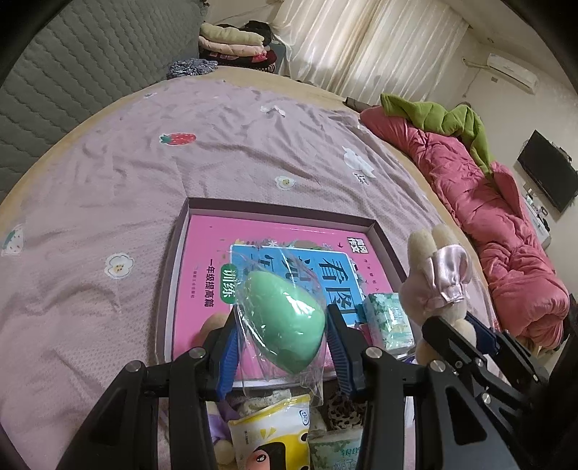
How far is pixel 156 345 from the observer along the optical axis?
145 millimetres

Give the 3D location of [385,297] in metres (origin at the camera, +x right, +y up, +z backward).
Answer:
(0.121, -0.054, -0.247)

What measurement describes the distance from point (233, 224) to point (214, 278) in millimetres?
89

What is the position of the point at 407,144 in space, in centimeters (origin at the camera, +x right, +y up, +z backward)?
(53.5, 48.1, -79.0)

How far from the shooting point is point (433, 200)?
628mm

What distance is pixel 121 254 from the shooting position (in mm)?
205

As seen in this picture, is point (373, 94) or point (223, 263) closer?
point (223, 263)

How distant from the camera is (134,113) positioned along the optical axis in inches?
14.95

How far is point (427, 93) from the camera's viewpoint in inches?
76.45

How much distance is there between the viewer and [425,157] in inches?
29.38

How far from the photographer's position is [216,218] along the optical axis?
0.946 feet

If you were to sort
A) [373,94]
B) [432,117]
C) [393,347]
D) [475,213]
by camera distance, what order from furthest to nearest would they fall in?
[373,94]
[432,117]
[475,213]
[393,347]

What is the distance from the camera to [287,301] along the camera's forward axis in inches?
3.97

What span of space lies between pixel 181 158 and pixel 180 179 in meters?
0.059

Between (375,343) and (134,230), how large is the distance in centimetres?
31.8

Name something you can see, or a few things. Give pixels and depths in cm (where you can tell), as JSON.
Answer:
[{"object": "pink quilt", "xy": [506, 224]}, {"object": "green tissue pack", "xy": [388, 318], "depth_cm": 22.6}, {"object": "bunny", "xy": [437, 282], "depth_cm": 11.6}, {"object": "clear wrapper", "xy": [284, 318]}, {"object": "shallow box", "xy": [173, 250], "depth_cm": 21.7}]

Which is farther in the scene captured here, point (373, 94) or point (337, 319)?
point (373, 94)

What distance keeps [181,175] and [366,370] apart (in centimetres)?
35.5
